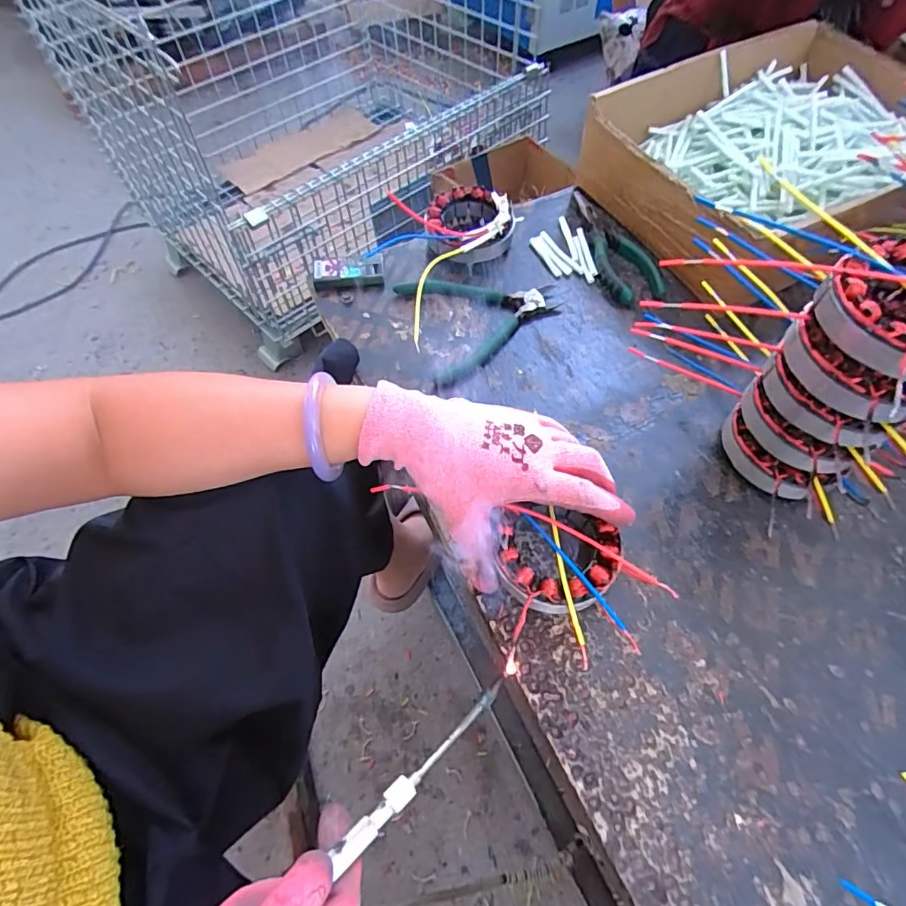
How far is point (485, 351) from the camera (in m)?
0.480
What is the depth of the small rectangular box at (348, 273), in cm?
51.3
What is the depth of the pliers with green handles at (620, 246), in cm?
53.7
